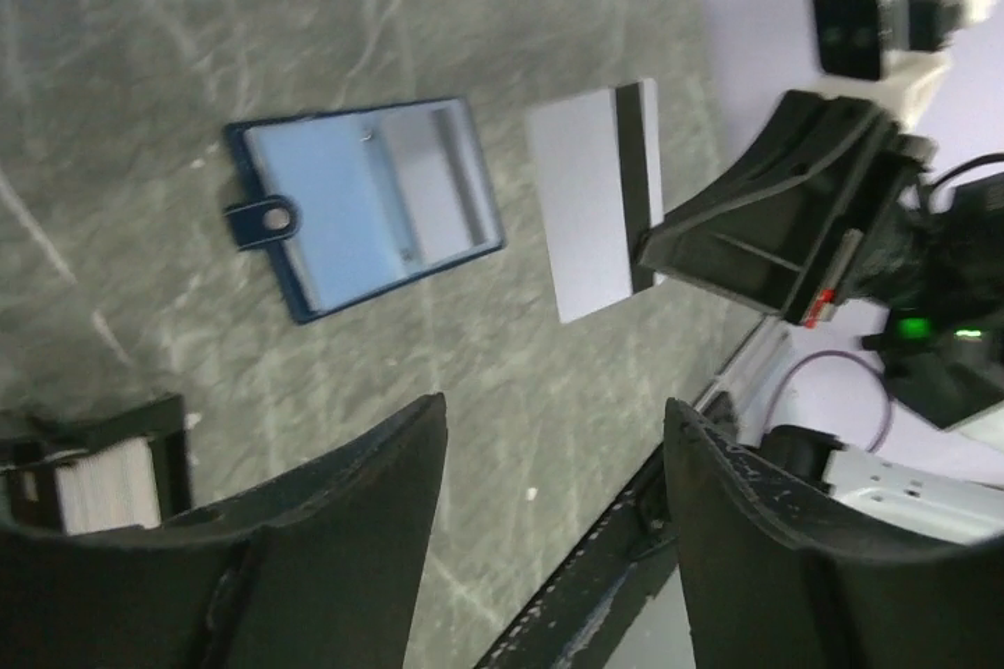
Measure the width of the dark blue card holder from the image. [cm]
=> Approx. 10.1 centimetres
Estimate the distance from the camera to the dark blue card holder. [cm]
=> Approx. 34.3 centimetres
